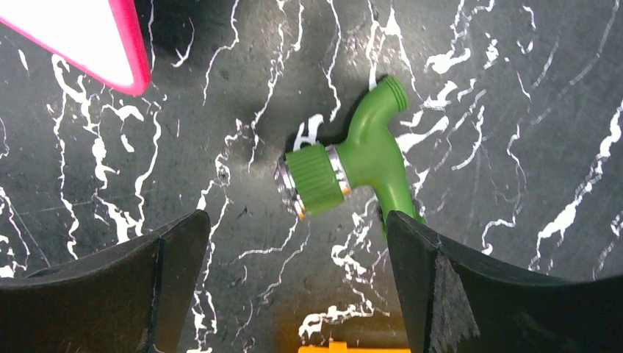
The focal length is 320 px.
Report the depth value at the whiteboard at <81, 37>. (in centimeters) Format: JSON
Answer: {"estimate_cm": 12.3}
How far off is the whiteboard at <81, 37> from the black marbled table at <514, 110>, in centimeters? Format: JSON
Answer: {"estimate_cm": 21.6}
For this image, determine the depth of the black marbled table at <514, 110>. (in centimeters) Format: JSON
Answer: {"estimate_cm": 18.2}
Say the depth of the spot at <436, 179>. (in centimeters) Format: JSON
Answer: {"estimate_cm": 20.1}
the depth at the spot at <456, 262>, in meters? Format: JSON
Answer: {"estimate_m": 0.082}
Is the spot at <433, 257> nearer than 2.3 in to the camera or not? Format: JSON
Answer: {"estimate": false}
